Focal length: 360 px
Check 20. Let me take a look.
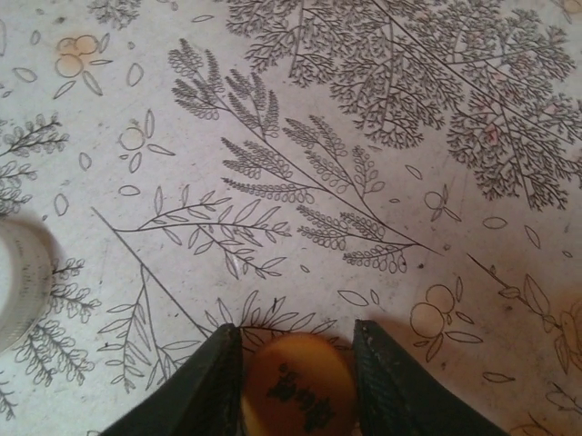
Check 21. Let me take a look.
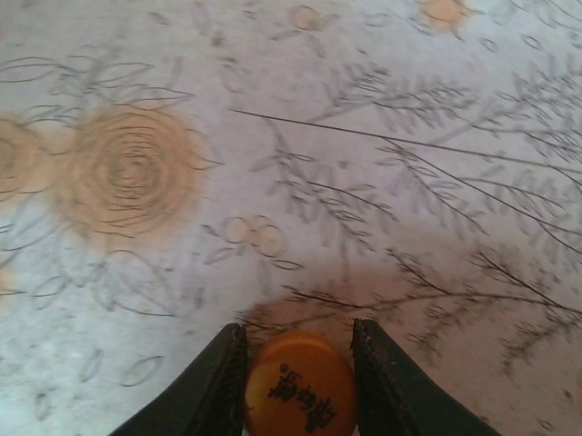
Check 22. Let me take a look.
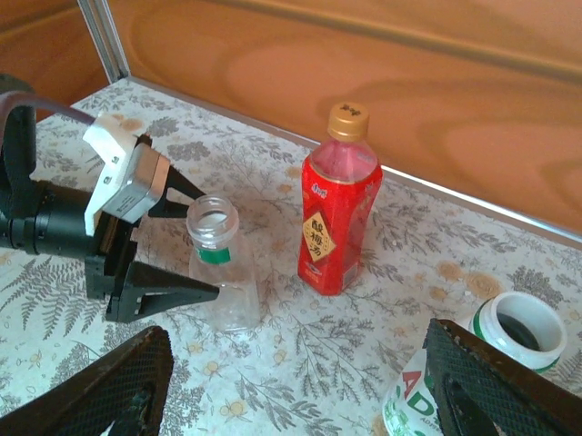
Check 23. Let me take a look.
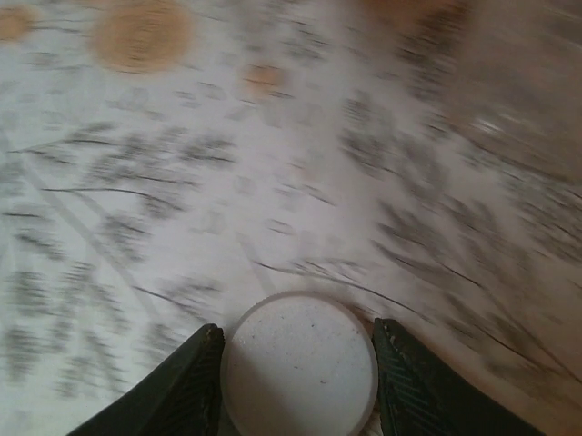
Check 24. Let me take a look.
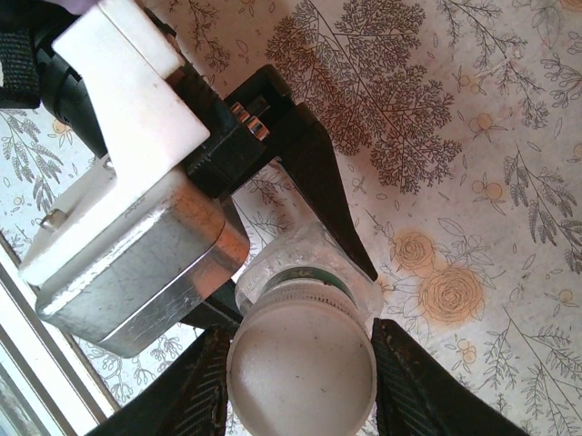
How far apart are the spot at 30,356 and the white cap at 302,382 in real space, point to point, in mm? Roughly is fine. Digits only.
291
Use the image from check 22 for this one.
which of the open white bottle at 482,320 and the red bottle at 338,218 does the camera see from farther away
red bottle
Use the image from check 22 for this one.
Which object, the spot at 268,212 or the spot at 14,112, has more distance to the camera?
spot at 268,212
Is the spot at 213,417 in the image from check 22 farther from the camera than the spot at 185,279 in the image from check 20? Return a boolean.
True
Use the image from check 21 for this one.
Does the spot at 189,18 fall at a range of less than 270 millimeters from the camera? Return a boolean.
True
